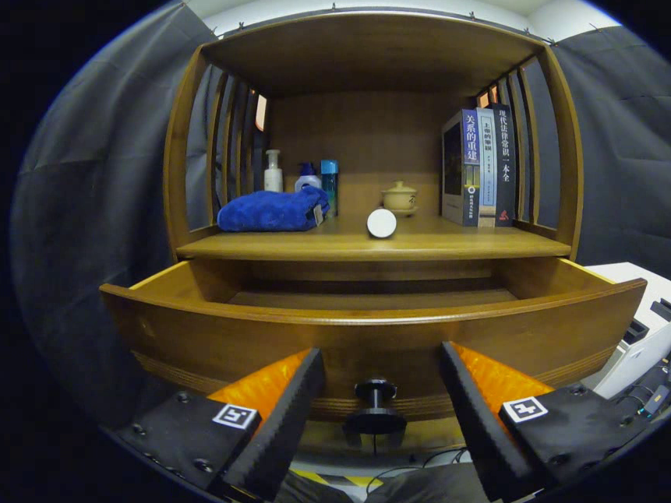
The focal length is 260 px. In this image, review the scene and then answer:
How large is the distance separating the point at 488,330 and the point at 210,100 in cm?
115.7

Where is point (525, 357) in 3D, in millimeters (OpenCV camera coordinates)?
(135, 91, 133)

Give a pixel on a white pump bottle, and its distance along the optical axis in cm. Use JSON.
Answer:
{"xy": [273, 170], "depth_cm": 59.0}

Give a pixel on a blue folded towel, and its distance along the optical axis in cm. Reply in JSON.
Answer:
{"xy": [272, 211], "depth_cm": 40.1}

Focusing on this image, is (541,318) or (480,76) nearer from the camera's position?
(541,318)

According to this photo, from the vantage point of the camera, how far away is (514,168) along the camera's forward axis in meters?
0.36

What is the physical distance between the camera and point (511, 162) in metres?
0.36

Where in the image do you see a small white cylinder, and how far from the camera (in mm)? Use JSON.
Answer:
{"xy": [382, 223], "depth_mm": 319}

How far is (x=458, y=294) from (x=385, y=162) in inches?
15.95

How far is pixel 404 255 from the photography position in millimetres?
275

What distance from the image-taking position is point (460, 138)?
1.253 ft

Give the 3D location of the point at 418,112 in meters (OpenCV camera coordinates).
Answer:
(0.195, -0.408, 0.532)

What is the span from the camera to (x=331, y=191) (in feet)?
1.93

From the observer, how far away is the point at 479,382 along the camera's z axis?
0.09 metres

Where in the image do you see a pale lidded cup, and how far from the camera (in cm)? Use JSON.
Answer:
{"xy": [400, 196], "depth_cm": 51.5}

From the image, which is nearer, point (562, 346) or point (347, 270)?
point (562, 346)

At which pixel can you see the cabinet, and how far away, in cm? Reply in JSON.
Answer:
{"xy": [372, 139], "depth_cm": 57.9}

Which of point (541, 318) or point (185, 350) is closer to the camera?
point (541, 318)

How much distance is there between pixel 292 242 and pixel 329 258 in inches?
2.92

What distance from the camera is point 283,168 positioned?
64.0 cm

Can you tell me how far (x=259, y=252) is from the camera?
0.31 metres

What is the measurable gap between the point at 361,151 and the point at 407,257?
1.429ft

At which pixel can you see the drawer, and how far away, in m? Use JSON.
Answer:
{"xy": [372, 334], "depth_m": 0.139}
